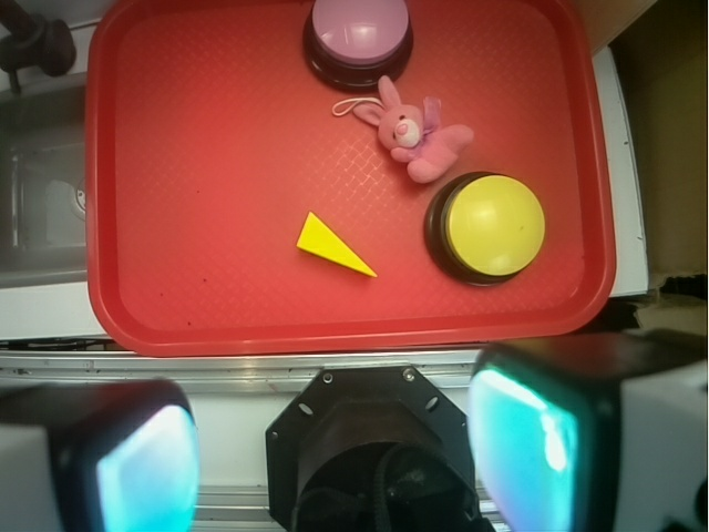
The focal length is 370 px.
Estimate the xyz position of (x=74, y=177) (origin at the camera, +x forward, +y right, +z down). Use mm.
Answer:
(298, -224, -80)

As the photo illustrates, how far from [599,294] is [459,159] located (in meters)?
0.159

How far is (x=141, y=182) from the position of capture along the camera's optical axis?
295 millimetres

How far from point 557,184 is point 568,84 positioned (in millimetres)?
89

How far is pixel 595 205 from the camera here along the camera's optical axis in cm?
28.9

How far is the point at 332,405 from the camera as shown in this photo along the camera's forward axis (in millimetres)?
283

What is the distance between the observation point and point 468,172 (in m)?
0.296

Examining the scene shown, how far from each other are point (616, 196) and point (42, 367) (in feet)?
1.691

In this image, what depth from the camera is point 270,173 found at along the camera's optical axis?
0.970ft

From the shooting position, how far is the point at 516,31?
0.981ft

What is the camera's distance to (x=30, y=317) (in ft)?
0.960

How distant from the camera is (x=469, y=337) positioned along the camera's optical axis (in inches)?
11.33

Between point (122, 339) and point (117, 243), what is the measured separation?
0.258 ft

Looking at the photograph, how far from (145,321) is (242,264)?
0.092 metres

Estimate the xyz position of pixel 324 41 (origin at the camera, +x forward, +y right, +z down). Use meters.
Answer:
(0.267, -0.010, -0.172)

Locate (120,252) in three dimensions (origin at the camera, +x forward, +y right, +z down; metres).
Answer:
(0.293, -0.178, -0.016)

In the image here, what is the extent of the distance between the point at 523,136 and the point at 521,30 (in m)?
0.097

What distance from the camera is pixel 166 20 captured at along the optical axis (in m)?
0.299
